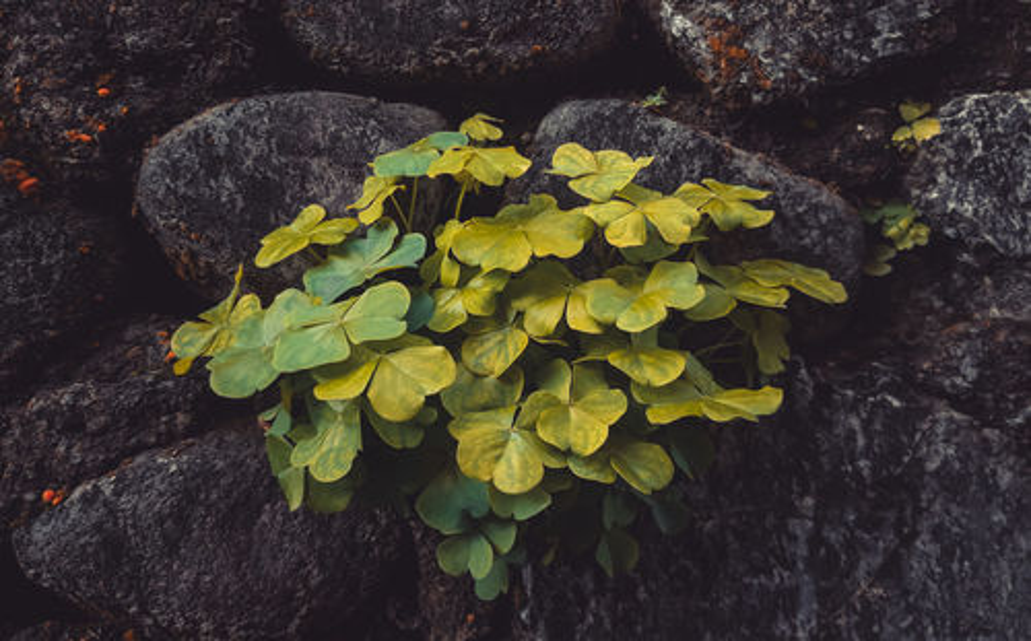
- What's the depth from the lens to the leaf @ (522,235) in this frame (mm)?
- 286 millimeters.
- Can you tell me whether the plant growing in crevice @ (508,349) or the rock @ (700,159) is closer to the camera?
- The plant growing in crevice.
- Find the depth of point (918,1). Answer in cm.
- 33.3 centimeters.
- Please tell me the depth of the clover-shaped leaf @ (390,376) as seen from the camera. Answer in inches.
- 10.2 inches.
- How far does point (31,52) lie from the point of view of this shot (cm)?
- 36.0 centimeters.
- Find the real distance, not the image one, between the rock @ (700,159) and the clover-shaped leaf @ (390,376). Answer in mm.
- 159 millimeters.
